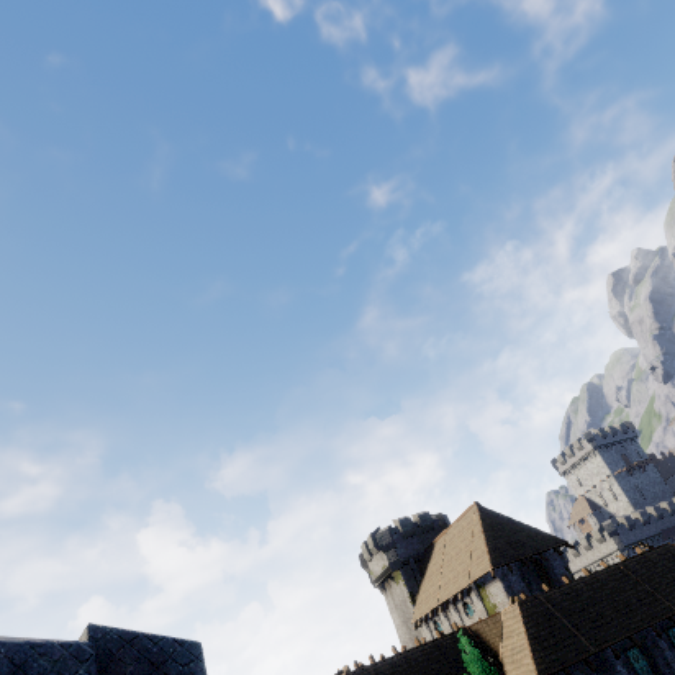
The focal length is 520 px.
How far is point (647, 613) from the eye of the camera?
2451 cm

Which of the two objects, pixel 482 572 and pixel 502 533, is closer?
pixel 482 572

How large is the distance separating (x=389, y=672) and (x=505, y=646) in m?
6.00

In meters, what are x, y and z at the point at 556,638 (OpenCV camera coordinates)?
(10.48, 14.35, 23.20)

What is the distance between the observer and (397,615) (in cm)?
4868

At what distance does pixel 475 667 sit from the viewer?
18.2 meters

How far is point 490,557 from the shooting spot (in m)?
34.4

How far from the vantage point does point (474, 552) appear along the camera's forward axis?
37.1m

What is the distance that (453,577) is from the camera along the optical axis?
3936cm

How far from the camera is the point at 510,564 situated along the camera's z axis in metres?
34.2

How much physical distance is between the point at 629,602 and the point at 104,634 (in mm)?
28261

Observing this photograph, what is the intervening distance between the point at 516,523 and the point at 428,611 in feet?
36.8

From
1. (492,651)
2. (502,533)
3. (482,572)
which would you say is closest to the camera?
(492,651)

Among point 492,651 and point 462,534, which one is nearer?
point 492,651

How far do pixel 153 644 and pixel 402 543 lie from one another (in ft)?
152

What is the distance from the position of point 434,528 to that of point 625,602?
2623 cm

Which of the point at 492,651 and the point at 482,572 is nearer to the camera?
the point at 492,651

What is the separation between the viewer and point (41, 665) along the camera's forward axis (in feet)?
13.9

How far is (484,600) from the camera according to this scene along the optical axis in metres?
35.3

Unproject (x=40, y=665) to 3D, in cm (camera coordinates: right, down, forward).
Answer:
(-233, 263, 424)

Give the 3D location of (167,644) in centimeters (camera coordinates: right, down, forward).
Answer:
(-199, 372, 628)

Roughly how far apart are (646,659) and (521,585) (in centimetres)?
1053

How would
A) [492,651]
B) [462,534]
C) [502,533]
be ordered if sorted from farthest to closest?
[462,534]
[502,533]
[492,651]
